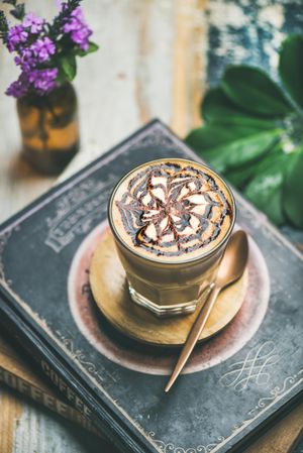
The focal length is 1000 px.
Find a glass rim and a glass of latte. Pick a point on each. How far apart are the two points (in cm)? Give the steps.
Glass rim: at (168, 260), depth ≈ 64.1 cm
Glass of latte: at (171, 231), depth ≈ 65.6 cm
Gap across the image ≈ 1.9 cm
Depth gap = 65.6 - 64.1 = 1.5 cm
Total distance = √(gap across the image² + depth gap²) = √(1.9² + 1.5²) = 2.4 cm
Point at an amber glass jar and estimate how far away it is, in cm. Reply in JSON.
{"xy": [49, 128], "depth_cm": 82.5}
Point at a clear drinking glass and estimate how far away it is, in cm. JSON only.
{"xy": [161, 269], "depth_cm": 65.0}
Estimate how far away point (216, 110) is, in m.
0.863
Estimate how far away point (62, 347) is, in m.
0.704
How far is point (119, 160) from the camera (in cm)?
78.9
